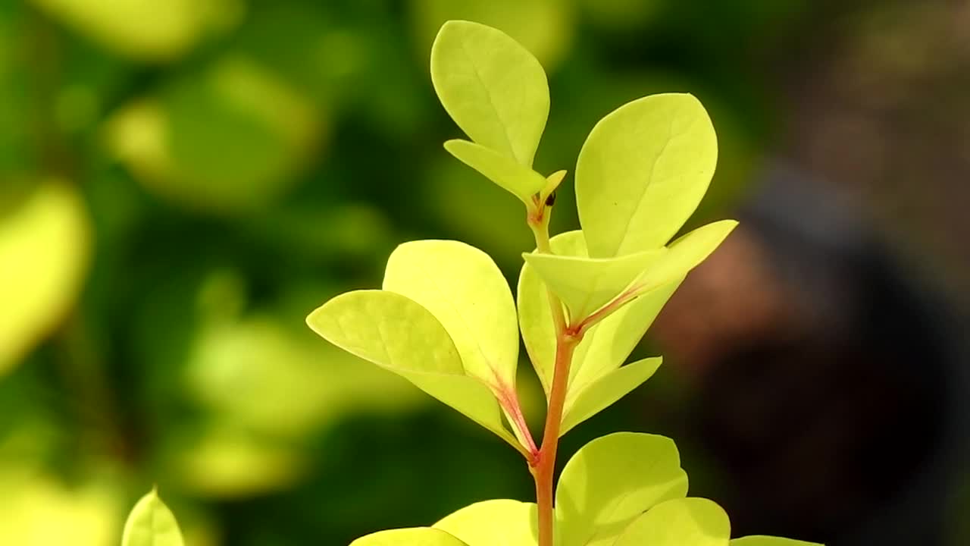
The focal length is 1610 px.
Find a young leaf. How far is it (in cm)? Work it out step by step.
Position in the image: (408, 349)
Edge pixels: (330, 300), (518, 444)
Span in the image = sqrt((518 - 330)**2 + (444 - 300)**2) = 237 px
Real span ~ 2.3 cm
Depth = focal length * real span / span in the image = 1610 * 2.3 / 237 = 15.6 cm
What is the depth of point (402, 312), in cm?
15.8
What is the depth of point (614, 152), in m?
0.155
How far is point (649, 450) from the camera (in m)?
0.169
